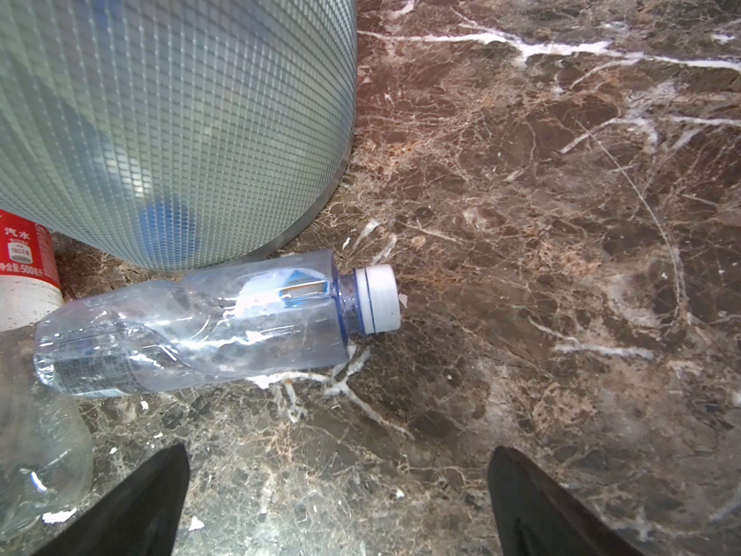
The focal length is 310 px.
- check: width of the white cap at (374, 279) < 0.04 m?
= Yes
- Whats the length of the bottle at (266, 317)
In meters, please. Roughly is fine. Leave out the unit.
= 0.18
